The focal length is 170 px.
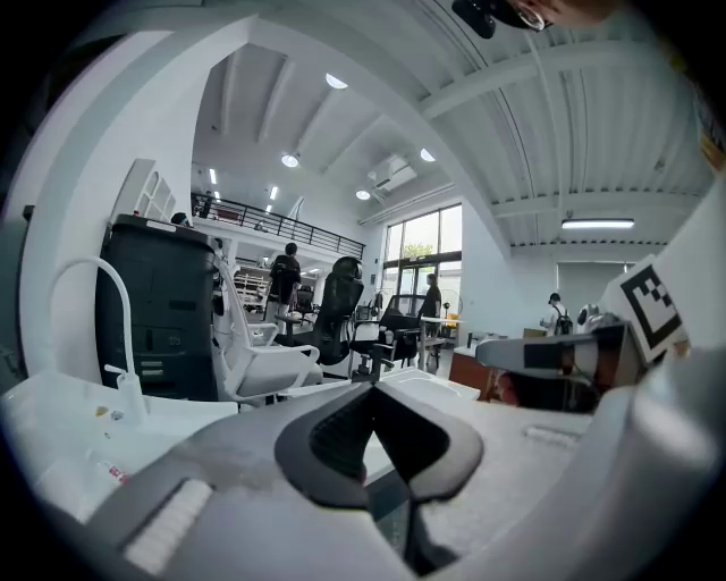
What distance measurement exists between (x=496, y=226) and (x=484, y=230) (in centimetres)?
176.2

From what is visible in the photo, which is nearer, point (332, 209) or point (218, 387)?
point (218, 387)

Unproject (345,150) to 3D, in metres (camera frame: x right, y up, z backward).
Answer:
(-0.586, 4.155, -4.057)

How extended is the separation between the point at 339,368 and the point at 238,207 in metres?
5.934

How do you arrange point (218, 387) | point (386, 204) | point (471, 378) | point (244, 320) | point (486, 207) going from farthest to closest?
point (386, 204)
point (486, 207)
point (471, 378)
point (218, 387)
point (244, 320)

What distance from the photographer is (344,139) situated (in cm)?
376.1

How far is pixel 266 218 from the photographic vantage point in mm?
4926

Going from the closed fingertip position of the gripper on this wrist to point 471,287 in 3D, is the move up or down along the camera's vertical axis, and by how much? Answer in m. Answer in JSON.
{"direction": "up", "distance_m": 0.218}

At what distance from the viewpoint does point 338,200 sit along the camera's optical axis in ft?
19.607

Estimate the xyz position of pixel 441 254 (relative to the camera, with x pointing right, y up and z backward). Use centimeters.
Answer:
(222.5, 115.8, -469.8)

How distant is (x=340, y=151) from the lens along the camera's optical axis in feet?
13.855

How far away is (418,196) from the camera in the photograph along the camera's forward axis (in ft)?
15.153

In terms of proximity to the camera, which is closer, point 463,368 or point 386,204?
point 463,368

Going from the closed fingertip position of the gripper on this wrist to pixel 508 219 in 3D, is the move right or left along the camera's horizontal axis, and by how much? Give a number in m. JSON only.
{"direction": "right", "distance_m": 2.443}

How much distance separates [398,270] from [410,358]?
14.940 feet

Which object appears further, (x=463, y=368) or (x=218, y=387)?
(x=463, y=368)

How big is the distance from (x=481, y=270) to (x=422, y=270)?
180.6 cm

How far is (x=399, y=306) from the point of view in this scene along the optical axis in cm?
173.0

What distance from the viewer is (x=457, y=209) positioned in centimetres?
436.3

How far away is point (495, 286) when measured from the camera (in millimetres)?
3430

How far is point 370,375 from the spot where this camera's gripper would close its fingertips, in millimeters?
584

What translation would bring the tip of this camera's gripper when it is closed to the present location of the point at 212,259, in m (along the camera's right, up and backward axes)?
(-0.744, 0.222, -0.543)

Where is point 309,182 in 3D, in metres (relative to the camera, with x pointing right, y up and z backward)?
(-1.958, 3.886, -5.140)

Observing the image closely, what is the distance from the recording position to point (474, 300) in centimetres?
379.1

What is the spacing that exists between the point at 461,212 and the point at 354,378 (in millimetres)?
5326

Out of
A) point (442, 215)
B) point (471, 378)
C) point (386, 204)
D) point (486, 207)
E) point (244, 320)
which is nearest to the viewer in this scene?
point (244, 320)

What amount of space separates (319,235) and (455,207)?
455.5 cm
